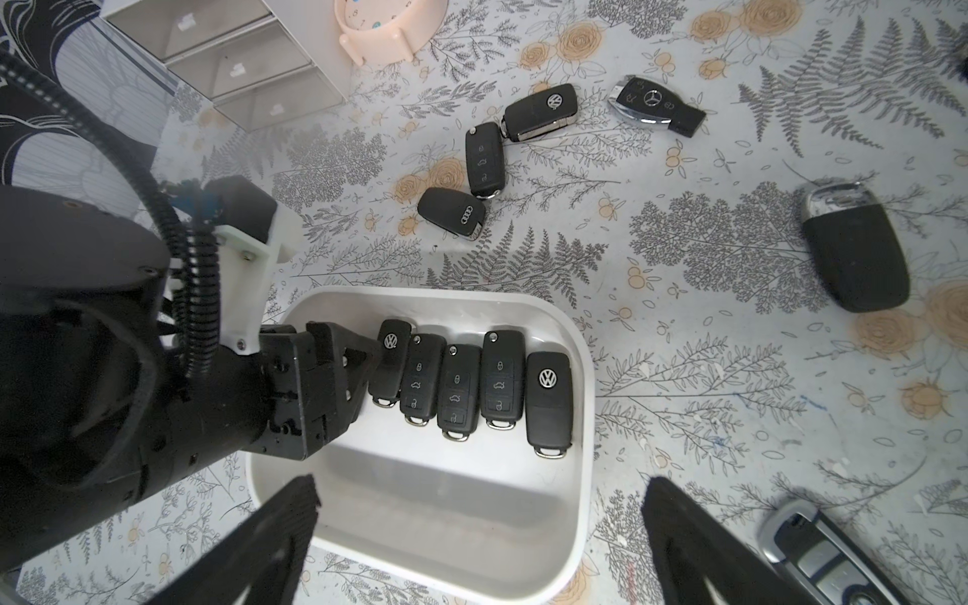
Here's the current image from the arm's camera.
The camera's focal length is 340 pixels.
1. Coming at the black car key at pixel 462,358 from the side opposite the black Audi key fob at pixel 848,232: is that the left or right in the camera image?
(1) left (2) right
1
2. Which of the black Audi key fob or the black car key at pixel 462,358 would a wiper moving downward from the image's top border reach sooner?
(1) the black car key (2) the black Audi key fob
2
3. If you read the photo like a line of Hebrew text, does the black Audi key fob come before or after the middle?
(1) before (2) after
1
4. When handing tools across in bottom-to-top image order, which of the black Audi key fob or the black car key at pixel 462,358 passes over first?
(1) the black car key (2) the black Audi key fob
1
